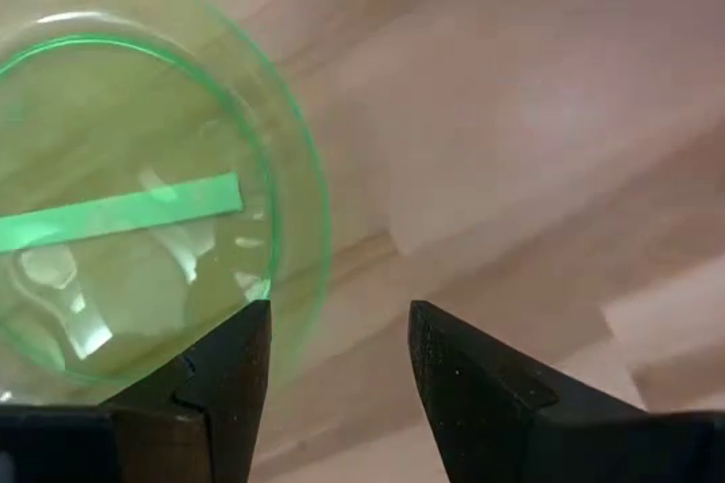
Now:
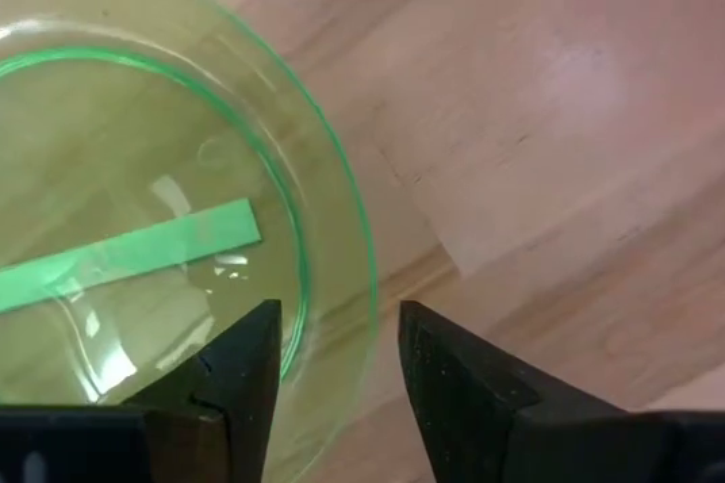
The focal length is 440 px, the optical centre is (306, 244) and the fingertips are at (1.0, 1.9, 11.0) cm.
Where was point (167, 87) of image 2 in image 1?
[178, 76]
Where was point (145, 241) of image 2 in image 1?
[143, 201]
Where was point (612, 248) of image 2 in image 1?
[527, 236]
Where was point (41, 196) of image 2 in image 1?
[60, 156]
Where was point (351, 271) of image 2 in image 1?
[311, 244]
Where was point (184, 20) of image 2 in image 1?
[197, 25]
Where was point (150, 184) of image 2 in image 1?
[153, 155]
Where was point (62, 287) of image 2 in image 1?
[69, 234]
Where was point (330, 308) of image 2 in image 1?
[291, 273]
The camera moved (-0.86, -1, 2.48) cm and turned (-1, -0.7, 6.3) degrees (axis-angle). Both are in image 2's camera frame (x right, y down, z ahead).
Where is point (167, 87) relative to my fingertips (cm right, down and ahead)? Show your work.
Match in image 1: (178, 76)
Lens distortion: small
With the camera's turn undone = (178, 76) rotated by (1, 0.7, -6.3) degrees = (165, 83)
Disparity in y = 83 - 87 = -4 px, too small to triangulate
Depth ≈ 11.1 cm
Right of the camera = (x - centre x) × depth / focal length = (167 - 306) × 11.1 / 440 = -3.5 cm
Down from the camera = (y - centre y) × depth / focal length = (87 - 244) × 11.1 / 440 = -4.0 cm
From the fingertips = (right, down, depth) - fingertips = (-3.5, -4.0, 11.1) - (1.0, 1.9, 11.0) = (-4.5, -5.9, 0.1) cm
Between the fingers? no
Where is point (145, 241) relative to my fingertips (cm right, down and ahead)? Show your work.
Match in image 1: (143, 201)
Lens distortion: small
With the camera's turn undone = (143, 201) rotated by (1, 0.7, -6.3) degrees = (145, 211)
Disparity in y = 211 - 241 = -30 px
Pixels from centre = 211 - 244 = -33 px
Depth = (focal length × move down - pixels from centre × move ahead) / disparity = (440 × (-1) - (-33) × 2.48) / (-30) = (-440 - (-81.84)) / (-30) = -358.16 / (-30) = 11.9 cm
Right of the camera = (x - centre x) × depth / focal length = (145 - 306) × 11.9 / 440 = -4.4 cm
Down from the camera = (y - centre y) × depth / focal length = (241 - 244) × 11.9 / 440 = -0.1 cm
From the fingertips = (right, down, depth) - fingertips = (-4.4, -0.1, 11.9) - (1.0, 1.9, 11.0) = (-5.4, -2.0, 0.9) cm
Between the fingers? no
